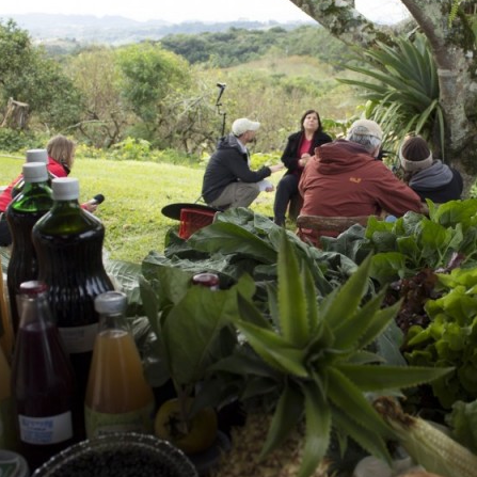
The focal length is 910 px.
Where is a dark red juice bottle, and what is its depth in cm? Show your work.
Pixel: (73, 276)
Edge pixels: (64, 178), (83, 424)
Apparent size = sqrt((83 - 64)^2 + (424 - 178)^2) = 247 px
Real size: about 28.4 cm
Distance from the camera = focal length * real size / apparent size = 910 * 28.4 / 247 = 104.6 cm
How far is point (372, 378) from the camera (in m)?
0.921
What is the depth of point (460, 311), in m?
1.162
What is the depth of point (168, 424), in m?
0.985
